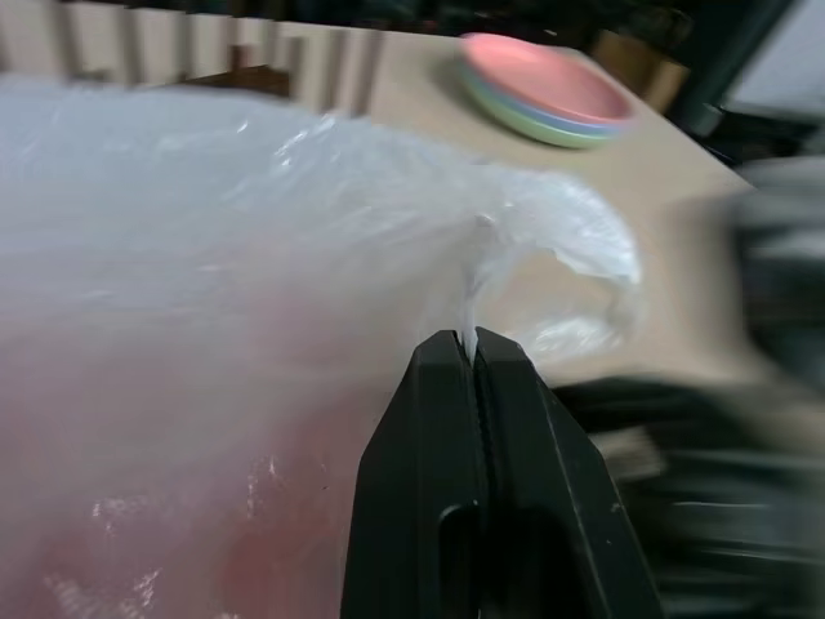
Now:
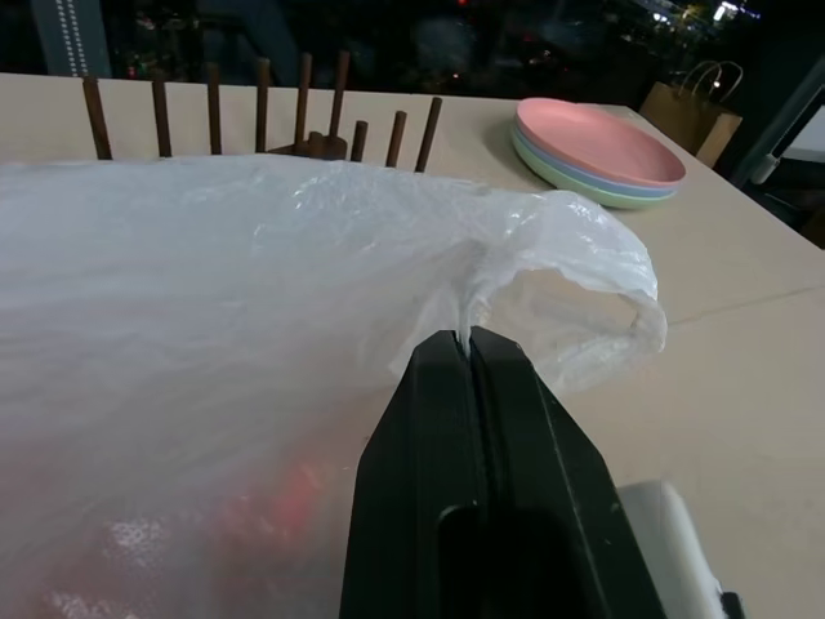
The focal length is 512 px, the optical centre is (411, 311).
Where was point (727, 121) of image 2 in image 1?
[675, 71]
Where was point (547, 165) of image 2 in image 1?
[495, 102]
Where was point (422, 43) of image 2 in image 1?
out of view
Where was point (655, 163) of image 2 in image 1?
[604, 104]
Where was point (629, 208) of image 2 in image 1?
[578, 147]
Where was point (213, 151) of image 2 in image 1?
[132, 76]
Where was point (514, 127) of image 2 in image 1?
[462, 63]
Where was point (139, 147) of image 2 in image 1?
[44, 69]
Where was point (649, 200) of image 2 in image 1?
[598, 140]
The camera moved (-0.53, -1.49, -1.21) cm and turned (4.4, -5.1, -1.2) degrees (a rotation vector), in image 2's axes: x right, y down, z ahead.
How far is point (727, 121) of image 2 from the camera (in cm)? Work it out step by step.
Match in image 1: (675, 71)
Lens distortion: small
With the camera's turn undone = (675, 71) rotated by (-4.4, 5.1, 1.2) degrees = (730, 113)
Parallax in y = 113 - 121 = -8 px, too small to triangulate
Depth by eye: about 107.4 cm
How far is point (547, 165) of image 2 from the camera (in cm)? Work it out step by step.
Match in image 1: (495, 102)
Lens distortion: small
With the camera's turn undone = (495, 102) rotated by (-4.4, 5.1, 1.2) degrees = (544, 145)
Parallax in y = 145 - 165 = -20 px
Pixels from centre = 145 - 311 = -166 px
Depth = (focal length * move down - pixels from centre * move ahead) / parallax = (512 * (-1.49) - (-166) * (-1.21)) / (-20) = (-762.88 - 200.86) / (-20) = -963.74 / (-20) = 48.2 cm
